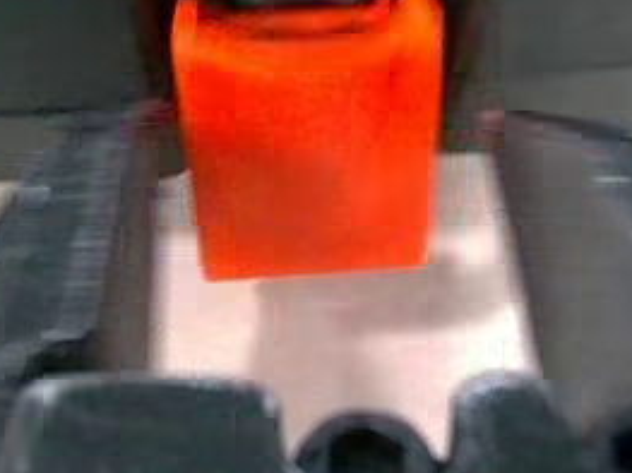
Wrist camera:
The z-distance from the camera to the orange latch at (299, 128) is 102 mm.
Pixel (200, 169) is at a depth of 106 mm.
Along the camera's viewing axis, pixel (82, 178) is 79 mm out.
